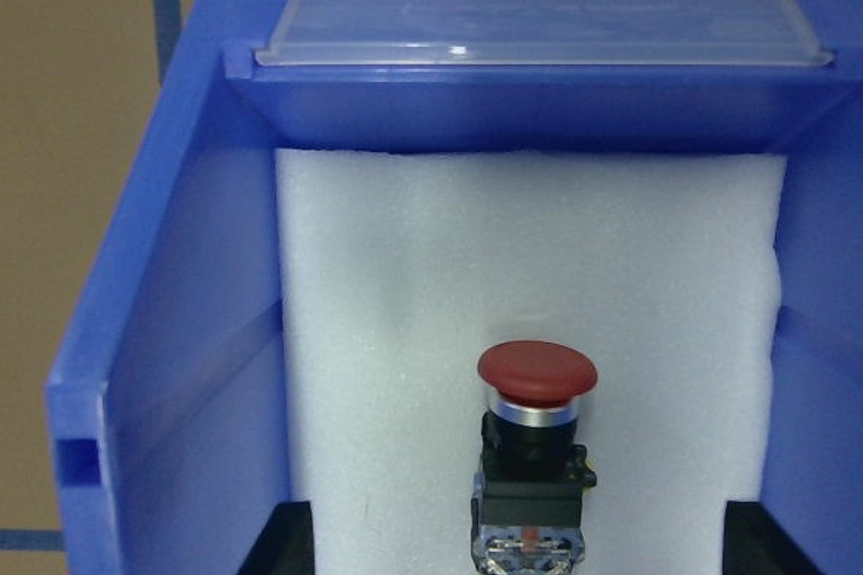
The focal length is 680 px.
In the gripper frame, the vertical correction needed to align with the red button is 2 centimetres up.
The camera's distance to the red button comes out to 21 centimetres.
